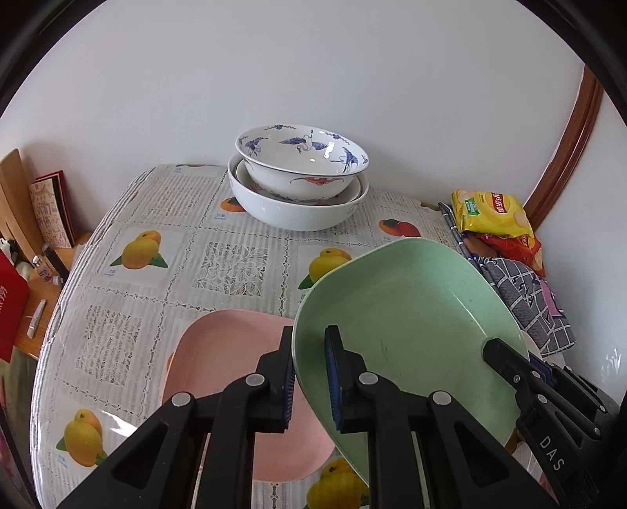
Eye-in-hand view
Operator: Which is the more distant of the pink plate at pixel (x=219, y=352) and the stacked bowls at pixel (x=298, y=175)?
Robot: The stacked bowls
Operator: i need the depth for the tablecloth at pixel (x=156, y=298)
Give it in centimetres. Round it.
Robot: 22 centimetres
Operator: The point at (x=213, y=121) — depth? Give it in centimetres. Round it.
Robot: 34 centimetres
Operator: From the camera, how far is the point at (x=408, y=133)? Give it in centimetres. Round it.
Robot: 37 centimetres
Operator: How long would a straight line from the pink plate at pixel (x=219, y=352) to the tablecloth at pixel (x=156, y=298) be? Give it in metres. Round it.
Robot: 0.10 metres
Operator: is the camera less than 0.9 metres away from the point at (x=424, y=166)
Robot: Yes
